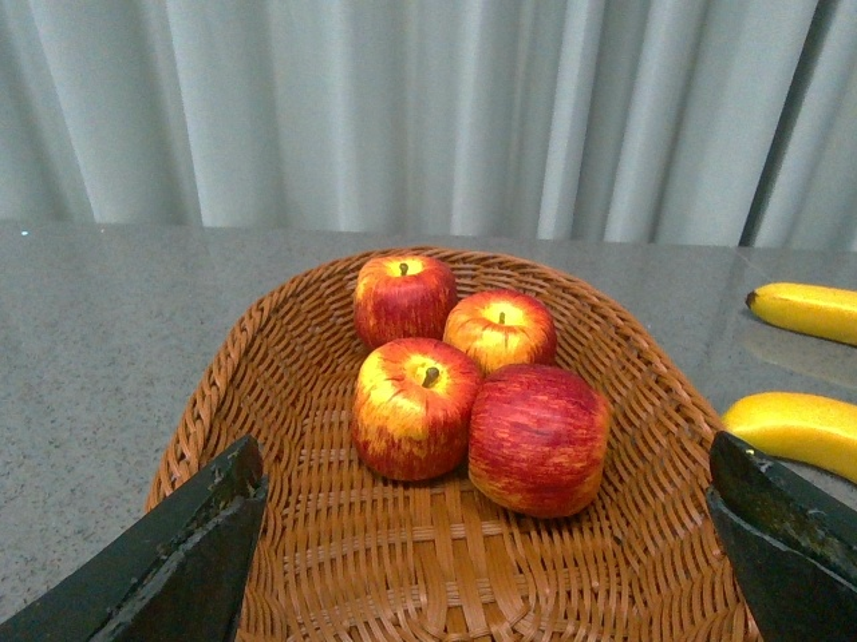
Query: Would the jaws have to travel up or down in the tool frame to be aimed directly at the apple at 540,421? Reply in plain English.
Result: Move the gripper down.
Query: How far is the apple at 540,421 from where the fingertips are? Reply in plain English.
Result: Roughly 131 mm.
